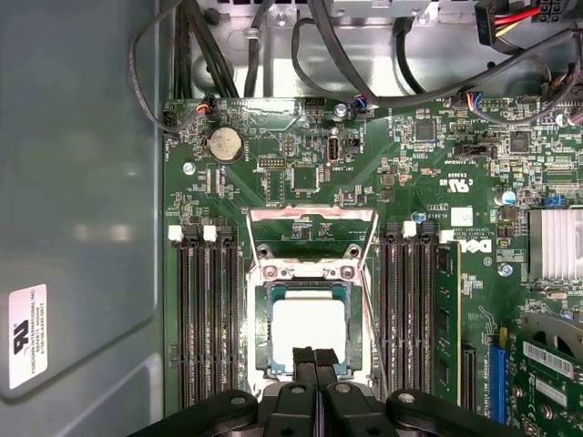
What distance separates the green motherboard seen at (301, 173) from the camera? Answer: Maybe 0.223 m.
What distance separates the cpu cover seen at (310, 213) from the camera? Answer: Maybe 0.222 m.
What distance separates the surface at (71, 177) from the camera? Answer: Maybe 0.140 m.
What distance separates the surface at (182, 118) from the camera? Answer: Maybe 0.225 m.
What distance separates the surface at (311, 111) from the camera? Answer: Maybe 0.223 m.
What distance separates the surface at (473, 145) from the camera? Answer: Maybe 0.211 m.
